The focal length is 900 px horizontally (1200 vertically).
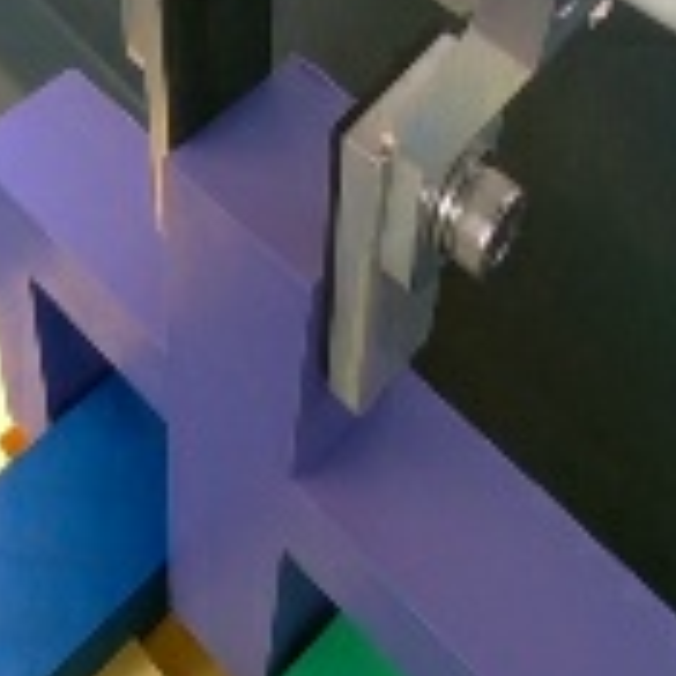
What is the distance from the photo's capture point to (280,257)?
13.2cm

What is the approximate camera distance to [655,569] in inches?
11.54

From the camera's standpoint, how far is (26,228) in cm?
18.4

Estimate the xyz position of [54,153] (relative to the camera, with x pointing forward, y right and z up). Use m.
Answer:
(0.190, -0.060, 0.030)

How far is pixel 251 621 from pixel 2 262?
83 mm

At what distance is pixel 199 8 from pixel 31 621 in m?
0.107

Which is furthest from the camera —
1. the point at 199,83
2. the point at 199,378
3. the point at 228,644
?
the point at 228,644

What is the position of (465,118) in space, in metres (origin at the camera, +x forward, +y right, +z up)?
(0.115, 0.015, 0.020)

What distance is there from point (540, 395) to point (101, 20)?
23.6 centimetres

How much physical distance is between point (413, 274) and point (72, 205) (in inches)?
3.59

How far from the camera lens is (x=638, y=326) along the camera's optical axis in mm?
281

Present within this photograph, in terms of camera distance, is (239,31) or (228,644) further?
(228,644)

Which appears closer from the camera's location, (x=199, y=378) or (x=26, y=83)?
(x=199, y=378)

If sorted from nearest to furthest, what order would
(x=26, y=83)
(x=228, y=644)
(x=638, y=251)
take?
1. (x=228, y=644)
2. (x=638, y=251)
3. (x=26, y=83)

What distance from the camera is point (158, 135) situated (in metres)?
0.142

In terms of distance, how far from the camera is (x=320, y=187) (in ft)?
0.460

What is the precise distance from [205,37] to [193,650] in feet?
0.465

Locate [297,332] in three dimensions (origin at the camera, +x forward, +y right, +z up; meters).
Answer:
(0.135, -0.006, 0.000)

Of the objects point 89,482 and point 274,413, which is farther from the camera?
point 89,482

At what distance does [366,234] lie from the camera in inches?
4.70

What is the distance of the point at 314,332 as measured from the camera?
13.5 cm

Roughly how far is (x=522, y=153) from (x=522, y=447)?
0.075 meters

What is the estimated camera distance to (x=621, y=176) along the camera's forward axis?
276 millimetres
